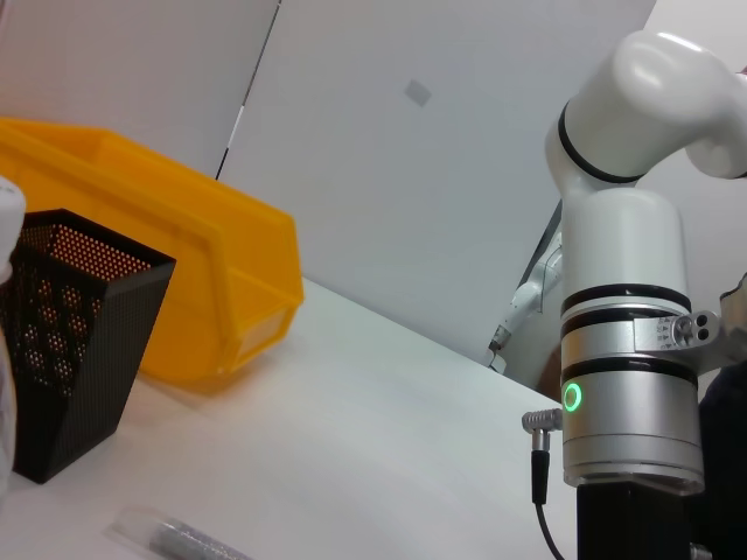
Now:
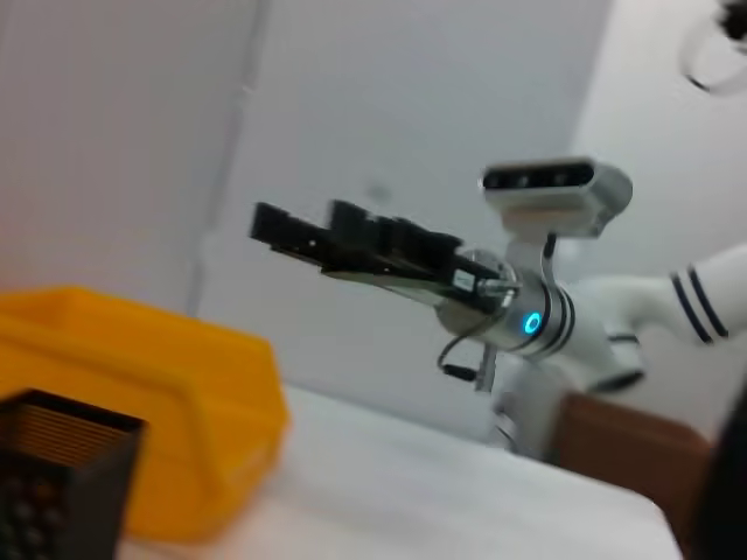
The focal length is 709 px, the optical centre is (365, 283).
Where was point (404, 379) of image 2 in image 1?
[415, 287]
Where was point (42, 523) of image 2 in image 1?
[68, 330]
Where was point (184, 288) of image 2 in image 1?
[211, 163]
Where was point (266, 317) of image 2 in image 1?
[288, 205]
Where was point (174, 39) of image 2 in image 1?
out of view
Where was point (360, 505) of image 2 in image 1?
[359, 390]
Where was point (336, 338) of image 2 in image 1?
[354, 237]
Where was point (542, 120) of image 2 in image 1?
[601, 42]
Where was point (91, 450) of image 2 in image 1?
[117, 279]
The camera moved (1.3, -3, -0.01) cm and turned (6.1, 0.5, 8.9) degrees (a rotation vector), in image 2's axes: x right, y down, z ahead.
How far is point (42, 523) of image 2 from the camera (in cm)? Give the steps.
Same point in image 1: (68, 330)
Lens distortion: small
Corrected for the turn = (68, 330) rotated by (-6.1, -0.5, -8.9) degrees = (73, 454)
Parallax in y = 454 - 523 = -69 px
Pixels from centre = 454 - 283 = 171 px
Depth = (focal length * move down - pixels from centre * move ahead) / parallax = (709 * (-3) - 171 * (-0.01)) / (-69) = (-2127 - (-1.71)) / (-69) = -2125.29 / (-69) = 30.8 cm
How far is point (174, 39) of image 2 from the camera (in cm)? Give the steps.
Same point in image 1: out of view, so can't triangulate
Estimated depth: about 71.7 cm
